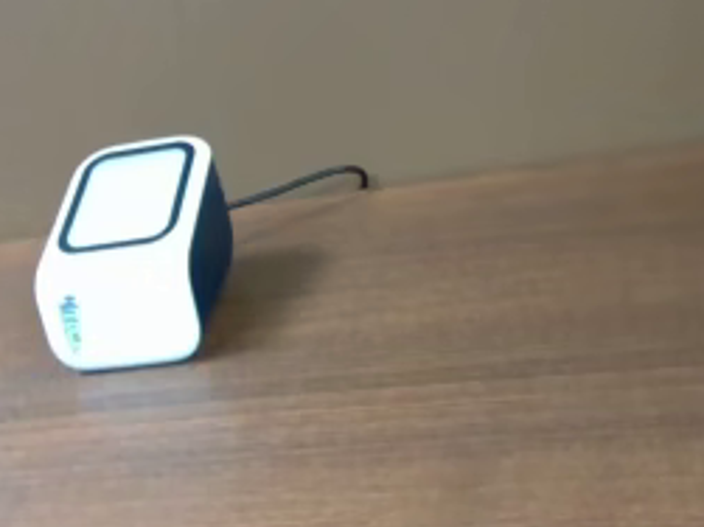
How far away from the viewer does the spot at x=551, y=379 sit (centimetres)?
about 41.7 cm
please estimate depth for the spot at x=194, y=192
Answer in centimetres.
about 51.6 cm
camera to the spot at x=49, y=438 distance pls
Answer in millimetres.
about 470 mm
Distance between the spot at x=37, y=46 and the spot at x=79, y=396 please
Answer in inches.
about 10.6 in
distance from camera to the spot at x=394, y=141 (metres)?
about 0.631 m
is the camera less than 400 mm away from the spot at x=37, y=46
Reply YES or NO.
NO
